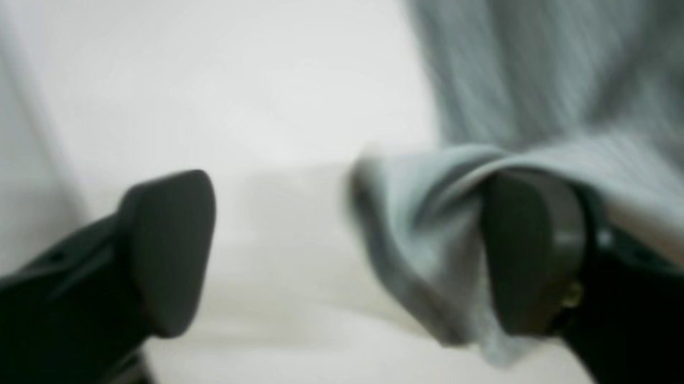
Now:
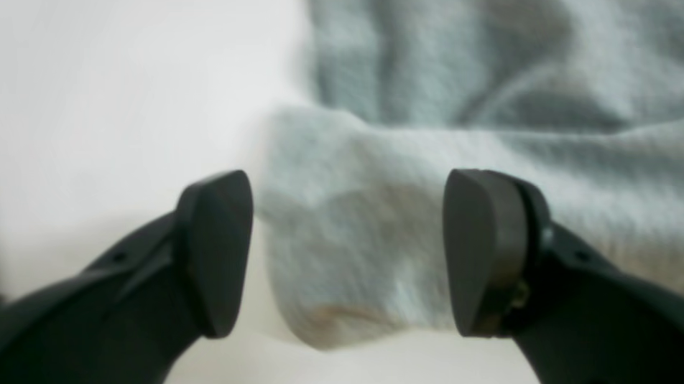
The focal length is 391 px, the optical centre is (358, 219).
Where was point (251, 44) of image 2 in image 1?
[319, 97]
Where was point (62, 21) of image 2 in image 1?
[125, 73]
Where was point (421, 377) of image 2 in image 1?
out of view
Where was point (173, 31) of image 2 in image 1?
[236, 82]
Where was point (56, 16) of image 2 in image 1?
[118, 68]
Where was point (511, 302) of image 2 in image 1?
on the gripper
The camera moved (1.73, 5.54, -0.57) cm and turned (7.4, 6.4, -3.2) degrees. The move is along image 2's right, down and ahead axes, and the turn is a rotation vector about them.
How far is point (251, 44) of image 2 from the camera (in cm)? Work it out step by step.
Match in image 1: (319, 97)
Lens distortion: small
With the camera's turn undone = (319, 97) rotated by (-7.4, -6.4, 3.2) degrees = (282, 146)
Shift in y = 146 − 44 = 102 px
Pixels from centre = 146 − 219 = -73 px
Depth = (focal length × move down − pixels from centre × move ahead) / shift = (391 × 5.54 − (-73) × (-0.57)) / 102 = (2166.14 − 41.61) / 102 = 2124.53 / 102 = 20.8 cm
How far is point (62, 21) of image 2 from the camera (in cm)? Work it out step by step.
Match in image 1: (125, 73)
Lens distortion: small
With the camera's turn undone = (125, 73) rotated by (-7.4, -6.4, 3.2) degrees = (81, 105)
Shift in y = 105 − 21 = 84 px
Pixels from centre = 105 − 219 = -114 px
Depth = (focal length × move down − pixels from centre × move ahead) / shift = (391 × 5.54 − (-114) × (-0.57)) / 84 = (2166.14 − 64.98) / 84 = 2101.16 / 84 = 25.0 cm
